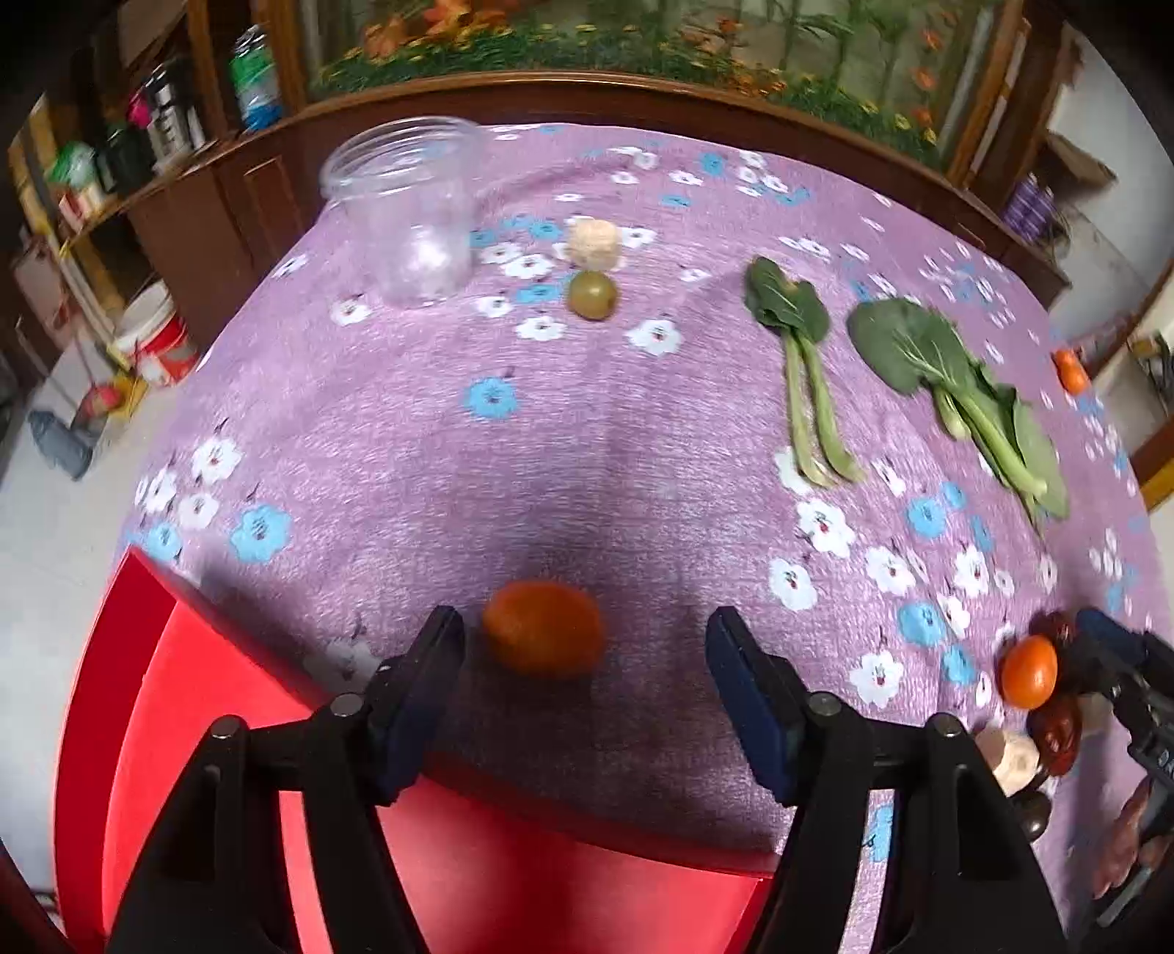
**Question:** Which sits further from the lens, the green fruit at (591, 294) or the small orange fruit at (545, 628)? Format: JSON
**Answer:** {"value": "green fruit"}

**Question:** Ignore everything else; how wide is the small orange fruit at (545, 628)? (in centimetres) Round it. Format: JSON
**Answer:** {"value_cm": 3}

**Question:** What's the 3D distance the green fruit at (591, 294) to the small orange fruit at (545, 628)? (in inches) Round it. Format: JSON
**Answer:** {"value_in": 6}

